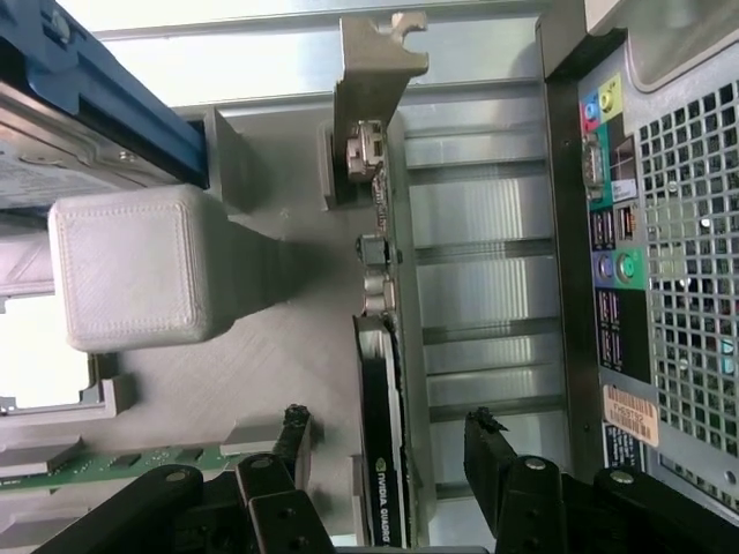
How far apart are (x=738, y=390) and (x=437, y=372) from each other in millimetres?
122

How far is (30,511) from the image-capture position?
0.710ft

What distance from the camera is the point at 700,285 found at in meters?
0.15

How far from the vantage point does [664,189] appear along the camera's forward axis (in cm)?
15.8

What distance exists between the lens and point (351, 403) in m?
0.22

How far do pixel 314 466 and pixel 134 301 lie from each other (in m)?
0.17

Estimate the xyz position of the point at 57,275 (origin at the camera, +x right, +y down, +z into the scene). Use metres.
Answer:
(-0.056, -0.001, 0.080)

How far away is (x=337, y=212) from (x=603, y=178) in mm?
119

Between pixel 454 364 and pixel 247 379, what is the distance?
0.10 meters

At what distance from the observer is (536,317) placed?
228mm

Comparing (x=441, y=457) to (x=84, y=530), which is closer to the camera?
(x=84, y=530)

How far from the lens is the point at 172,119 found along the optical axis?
15.2 cm

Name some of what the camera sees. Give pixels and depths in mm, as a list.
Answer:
- gpu [383, 463]: 147 mm
- silver bracket [375, 69]: 100 mm
- grey holder post [140, 266]: 79 mm

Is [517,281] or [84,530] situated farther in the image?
[517,281]

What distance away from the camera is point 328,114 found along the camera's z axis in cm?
22.2

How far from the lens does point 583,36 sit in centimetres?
17.4

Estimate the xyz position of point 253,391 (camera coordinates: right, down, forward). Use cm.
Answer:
(-5.6, 5.3, 22.1)

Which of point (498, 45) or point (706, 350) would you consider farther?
point (498, 45)
